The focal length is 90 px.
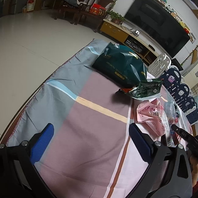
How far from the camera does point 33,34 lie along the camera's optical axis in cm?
95.9

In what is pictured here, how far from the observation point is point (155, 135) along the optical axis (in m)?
0.234

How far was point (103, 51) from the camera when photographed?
8.71 inches

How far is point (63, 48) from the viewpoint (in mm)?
1031

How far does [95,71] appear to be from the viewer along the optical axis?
24.9 centimetres

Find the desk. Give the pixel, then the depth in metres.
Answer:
[58,94], 0.161 metres

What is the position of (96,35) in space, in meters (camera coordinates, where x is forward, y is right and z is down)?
(1.657, -0.028, -1.343)

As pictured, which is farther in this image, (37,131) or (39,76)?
(39,76)

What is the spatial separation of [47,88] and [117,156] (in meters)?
0.190

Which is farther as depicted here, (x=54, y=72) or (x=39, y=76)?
(x=39, y=76)

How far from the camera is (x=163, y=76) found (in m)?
1.205

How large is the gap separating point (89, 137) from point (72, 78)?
0.424ft

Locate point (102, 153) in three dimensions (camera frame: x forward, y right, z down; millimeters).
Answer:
(150, 8, 99)

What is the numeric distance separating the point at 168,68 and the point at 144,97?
1366 mm

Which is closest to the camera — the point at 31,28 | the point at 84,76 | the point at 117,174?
the point at 117,174

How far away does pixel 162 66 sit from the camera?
4.164 ft

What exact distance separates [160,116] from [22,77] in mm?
980

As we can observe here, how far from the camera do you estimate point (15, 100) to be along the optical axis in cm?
51.9
